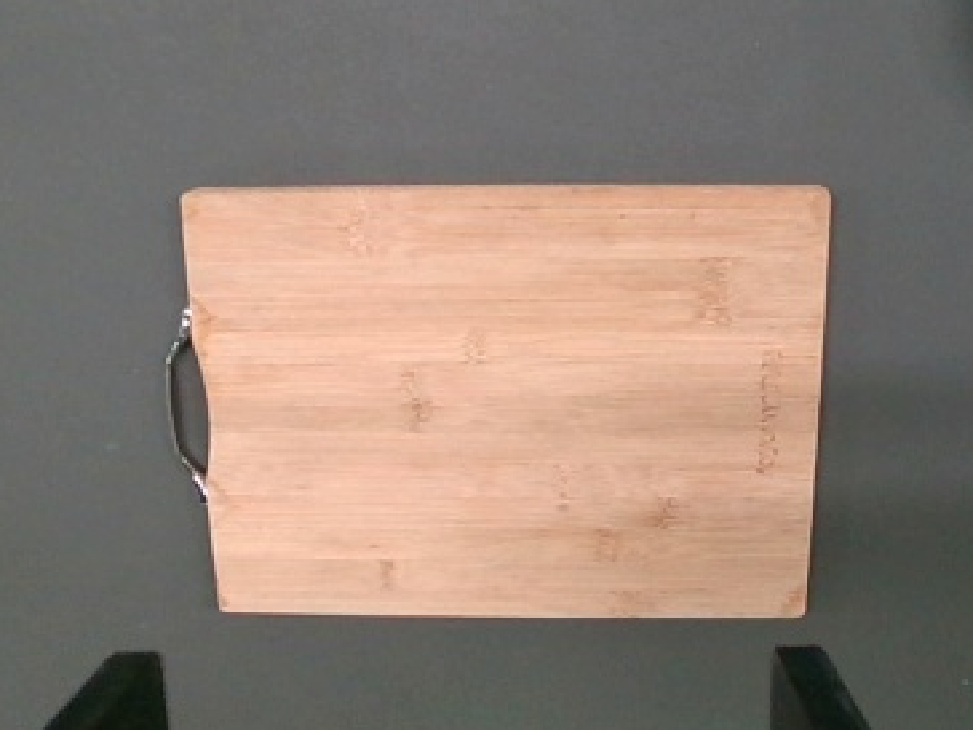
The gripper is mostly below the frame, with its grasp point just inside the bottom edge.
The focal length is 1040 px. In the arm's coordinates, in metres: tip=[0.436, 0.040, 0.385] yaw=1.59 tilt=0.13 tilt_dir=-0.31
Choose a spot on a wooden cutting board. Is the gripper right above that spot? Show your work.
Wooden cutting board: at (495, 399)
Where the gripper would land: (548, 290)
Gap right in the image ≈ -0.029 m
Gap up in the image ≈ -0.059 m
Image right, in the arm's axes = (cos(yaw), sin(yaw)) = (cos(1.59), sin(1.59)) = (-0.019, 1.000)
Image up, in the arm's axes = (-sin(yaw), cos(yaw)) = (-1.000, -0.019)
Move = gap right · image right + gap up · image up = -0.029 · (-0.019, 1.000) + (-0.059) · (-1.000, -0.019) = (0.060, -0.028) m
Target = tip + move = (0.436, 0.040) + (0.060, -0.028) = (0.496, 0.012) m
Distance to move = √(0.060² + (-0.028)²) = 0.066 m
Lined up (within 0.02 m)? 0.066 ≥ 0.02, so no
